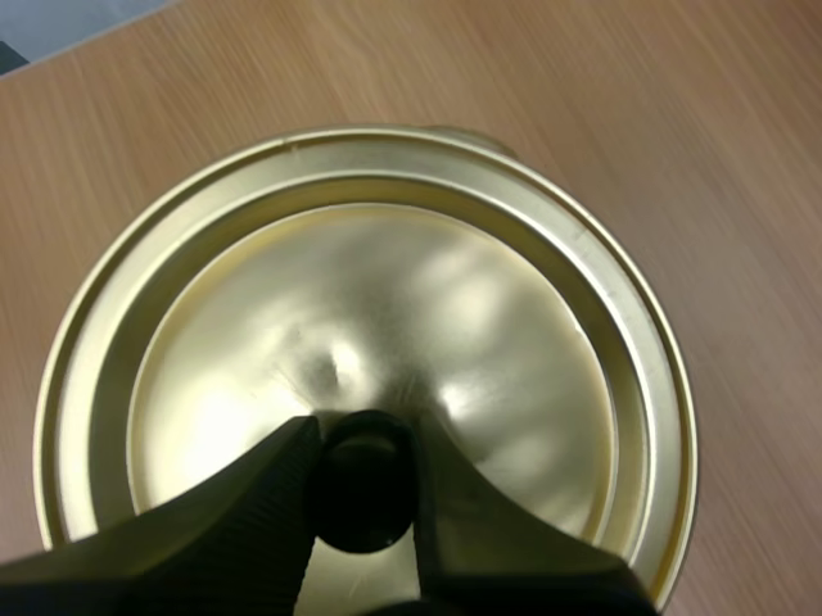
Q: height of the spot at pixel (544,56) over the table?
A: It's 0.0 cm up.
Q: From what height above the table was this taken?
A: It's 24.9 cm up.
